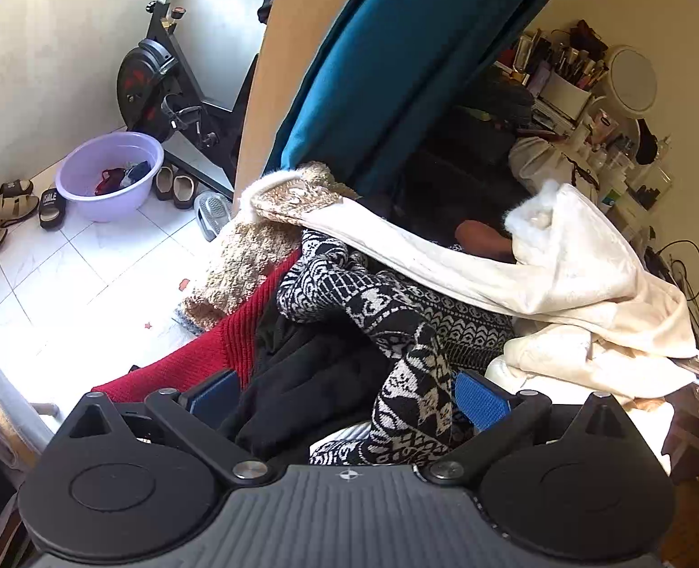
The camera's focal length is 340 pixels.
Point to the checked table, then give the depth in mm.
checked table not visible

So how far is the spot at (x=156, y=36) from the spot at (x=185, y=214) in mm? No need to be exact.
736 mm

